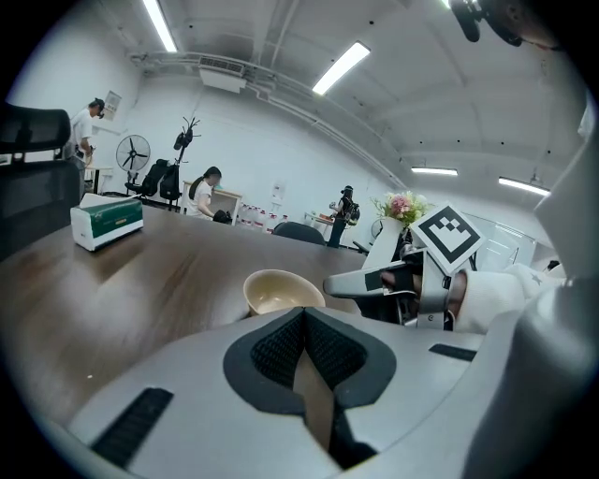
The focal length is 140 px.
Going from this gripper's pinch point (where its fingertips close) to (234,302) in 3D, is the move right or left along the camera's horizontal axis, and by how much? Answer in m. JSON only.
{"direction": "left", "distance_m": 0.109}

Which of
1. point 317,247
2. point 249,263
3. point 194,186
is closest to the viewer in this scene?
point 249,263

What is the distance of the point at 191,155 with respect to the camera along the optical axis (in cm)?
225.1

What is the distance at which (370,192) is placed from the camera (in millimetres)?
4026

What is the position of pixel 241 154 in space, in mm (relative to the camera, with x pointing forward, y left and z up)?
(2607, 1248, 1761)

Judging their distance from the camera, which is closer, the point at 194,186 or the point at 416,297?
the point at 416,297

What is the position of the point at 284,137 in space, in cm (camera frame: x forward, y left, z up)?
(278.7, 34.2, 225.8)

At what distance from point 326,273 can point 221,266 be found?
0.928ft

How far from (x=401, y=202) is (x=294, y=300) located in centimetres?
42.1

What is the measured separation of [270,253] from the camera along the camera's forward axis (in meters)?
0.415

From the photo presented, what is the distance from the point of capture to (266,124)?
2.562 metres

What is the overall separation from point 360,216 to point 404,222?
409.9 cm

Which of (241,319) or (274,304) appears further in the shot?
(274,304)

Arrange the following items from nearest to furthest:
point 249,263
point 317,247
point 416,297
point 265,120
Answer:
point 416,297
point 249,263
point 317,247
point 265,120

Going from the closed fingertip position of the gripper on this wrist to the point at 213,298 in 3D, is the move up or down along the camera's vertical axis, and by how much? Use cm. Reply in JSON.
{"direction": "down", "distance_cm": 3.9}

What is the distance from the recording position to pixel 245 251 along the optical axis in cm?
37.1

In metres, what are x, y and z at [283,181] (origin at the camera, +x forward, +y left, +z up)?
(3.070, 0.387, 1.277)

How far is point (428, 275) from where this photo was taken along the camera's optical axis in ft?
0.334

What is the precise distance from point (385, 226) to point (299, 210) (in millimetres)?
2998

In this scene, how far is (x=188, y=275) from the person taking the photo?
20.3 cm

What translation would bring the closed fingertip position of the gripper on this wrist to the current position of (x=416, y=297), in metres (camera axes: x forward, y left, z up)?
(0.009, -0.116, -0.010)

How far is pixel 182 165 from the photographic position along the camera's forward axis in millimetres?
2237

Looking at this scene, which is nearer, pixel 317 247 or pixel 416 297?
pixel 416 297

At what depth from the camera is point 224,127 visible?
7.536 ft

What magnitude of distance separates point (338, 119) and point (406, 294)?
417.4 centimetres

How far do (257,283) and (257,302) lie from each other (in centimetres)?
2.9

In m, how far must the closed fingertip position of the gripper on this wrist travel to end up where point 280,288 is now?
0.137
